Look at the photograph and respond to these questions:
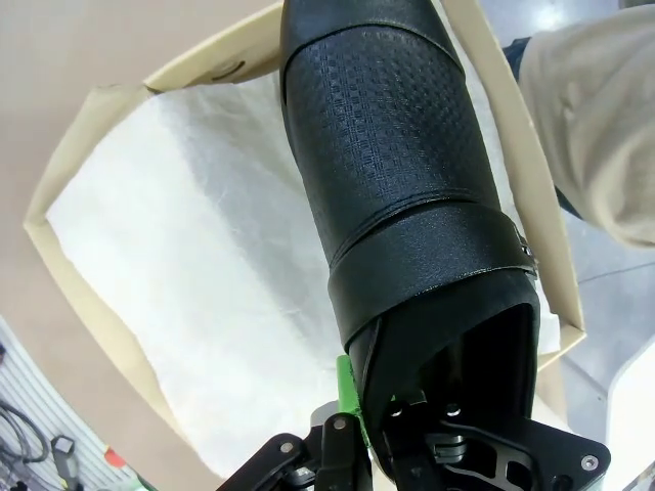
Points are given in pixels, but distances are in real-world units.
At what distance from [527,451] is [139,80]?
368mm

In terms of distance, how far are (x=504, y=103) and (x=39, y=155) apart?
1.406ft

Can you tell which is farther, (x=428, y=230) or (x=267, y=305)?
(x=267, y=305)

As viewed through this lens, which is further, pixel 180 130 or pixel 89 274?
pixel 89 274

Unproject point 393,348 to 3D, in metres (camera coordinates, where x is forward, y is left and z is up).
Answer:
(0.096, -0.017, -0.026)

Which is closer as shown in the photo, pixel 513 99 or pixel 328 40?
pixel 328 40

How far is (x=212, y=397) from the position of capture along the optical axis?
0.336m

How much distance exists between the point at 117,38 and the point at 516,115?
347 mm

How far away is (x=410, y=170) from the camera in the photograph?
0.102 metres

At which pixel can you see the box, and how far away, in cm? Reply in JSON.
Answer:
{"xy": [61, 257], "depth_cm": 29.1}

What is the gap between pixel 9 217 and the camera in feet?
1.001

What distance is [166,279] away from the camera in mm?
274

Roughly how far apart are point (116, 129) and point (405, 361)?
222 millimetres

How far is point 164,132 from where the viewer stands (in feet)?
0.635

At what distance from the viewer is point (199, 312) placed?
10.82 inches

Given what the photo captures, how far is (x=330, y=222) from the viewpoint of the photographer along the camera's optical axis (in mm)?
115

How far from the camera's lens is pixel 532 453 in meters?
0.075

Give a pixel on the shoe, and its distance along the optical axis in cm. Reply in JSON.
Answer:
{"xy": [399, 174], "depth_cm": 10.2}

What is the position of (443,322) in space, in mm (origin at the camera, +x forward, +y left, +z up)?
(92, -29, -18)
